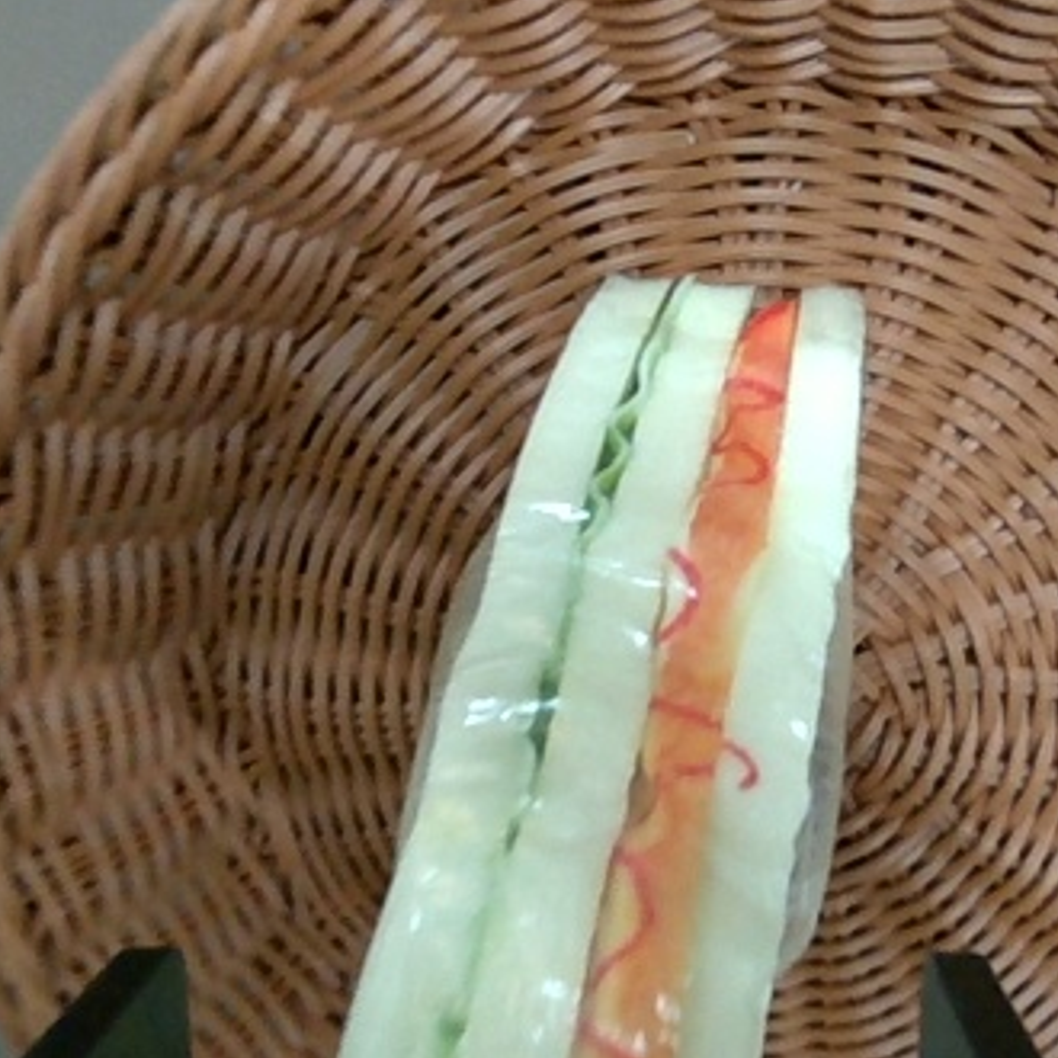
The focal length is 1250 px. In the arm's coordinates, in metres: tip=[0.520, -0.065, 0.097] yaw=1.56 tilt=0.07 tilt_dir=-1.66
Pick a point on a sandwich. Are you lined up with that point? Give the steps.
Sandwich: pixel (629, 844)
Spot straight below the gripper: (564, 972)
Offset right in the picture ≈ 0.009 m
Offset up in the picture ≈ 0.020 m
Picture right, in the arm's axes = (cos(yaw), sin(yaw)) = (cos(1.56), sin(1.56)) = (0.011, 1.000)
Picture up, in the arm's axes = (-sin(yaw), cos(yaw)) = (-1.000, 0.011)
Move = offset right * picture right + offset up * picture up = 0.009 * (0.011, 1.000) + 0.020 * (-1.000, 0.011) = (-0.020, 0.009) m
Target = tip + move = (0.520, -0.065) + (-0.020, 0.009) = (0.500, -0.056) m
Length of the move = sqrt((-0.020)^2 + 0.009^2) = 0.022 m
Lined up (within 0.02 m)? 0.022 >= 0.02, so no
